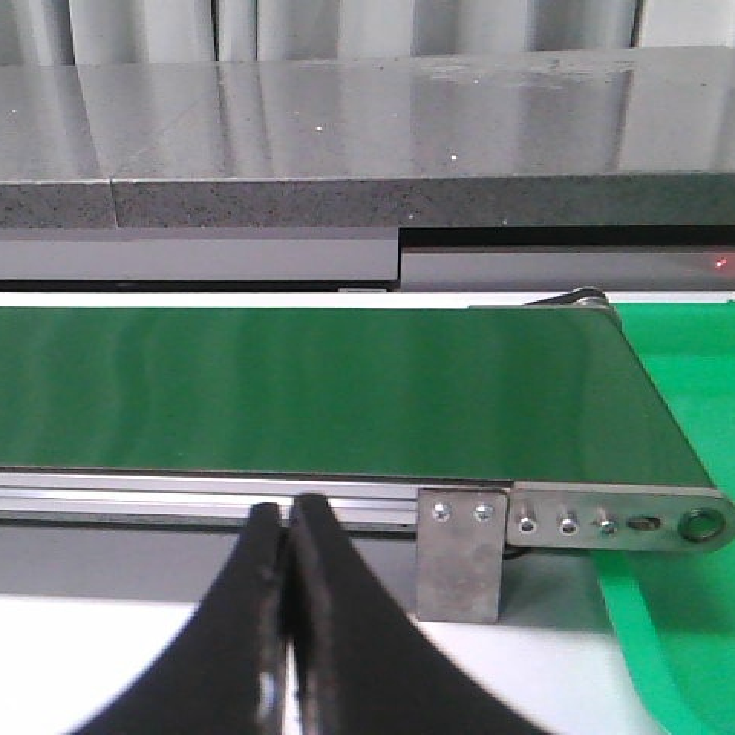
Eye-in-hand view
[request] What distance along the pointing axis separates the jaws from the green tray at pixel (692, 616)? Tell me briefly.
[reply] Around 156 mm forward.
[request] How far apart sideways are the gripper tips and the green tray at pixel (692, 616), and in what direction? Tell me briefly.
[reply] 164 mm to the right or so.
[request] wrist cam says up or down from the gripper axis for the green tray at pixel (692, 616)? Tell me briefly.
[reply] Down, as the camera sees it.
